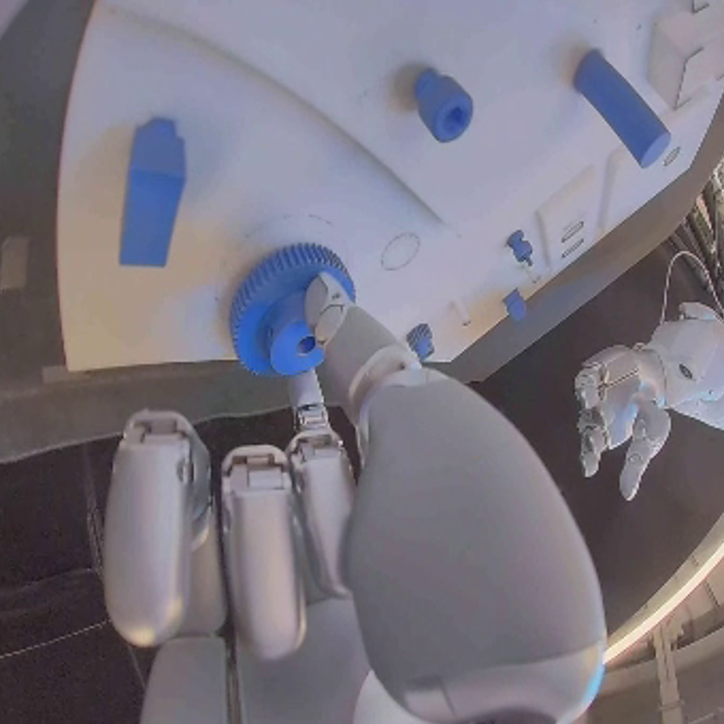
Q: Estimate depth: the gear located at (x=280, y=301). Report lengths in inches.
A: That's 4.8 in.
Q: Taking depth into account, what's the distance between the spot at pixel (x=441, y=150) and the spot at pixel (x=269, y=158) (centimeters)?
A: Around 5.8 cm, point to point.
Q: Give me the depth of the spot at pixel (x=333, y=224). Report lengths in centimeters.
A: Around 11.9 cm.
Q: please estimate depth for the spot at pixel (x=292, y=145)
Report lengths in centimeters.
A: That's 8.3 cm.
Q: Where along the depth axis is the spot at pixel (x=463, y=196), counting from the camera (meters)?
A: The spot at pixel (x=463, y=196) sits about 0.117 m away.
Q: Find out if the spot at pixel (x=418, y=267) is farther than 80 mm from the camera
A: Yes.
